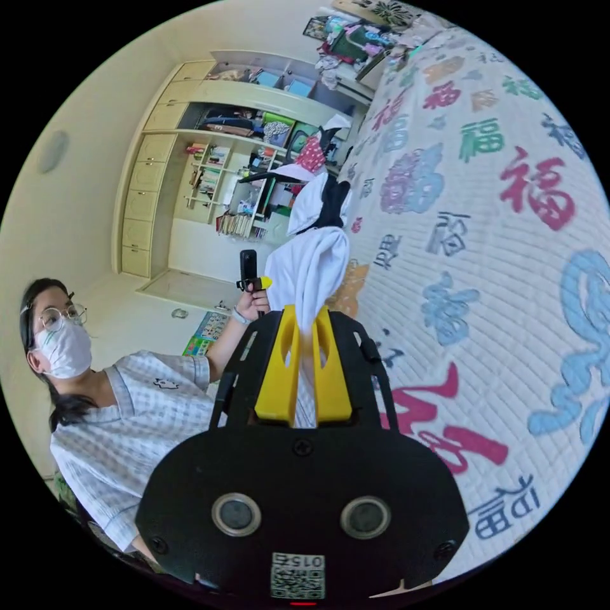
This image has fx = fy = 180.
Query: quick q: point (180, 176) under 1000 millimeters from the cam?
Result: no
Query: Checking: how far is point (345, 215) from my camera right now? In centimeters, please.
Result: about 51.0 centimeters
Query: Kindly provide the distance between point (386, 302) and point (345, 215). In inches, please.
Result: about 14.2 inches
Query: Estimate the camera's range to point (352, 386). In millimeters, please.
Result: about 67 millimeters
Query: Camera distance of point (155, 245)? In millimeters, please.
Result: about 1994 millimeters
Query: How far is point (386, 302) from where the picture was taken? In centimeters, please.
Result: about 28.9 centimeters
